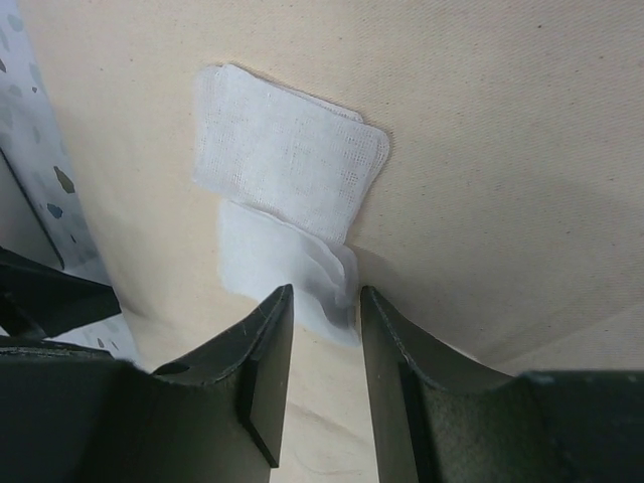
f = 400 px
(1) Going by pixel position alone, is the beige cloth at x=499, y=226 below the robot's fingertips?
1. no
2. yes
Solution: 1
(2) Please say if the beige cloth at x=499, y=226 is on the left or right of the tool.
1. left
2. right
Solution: 2
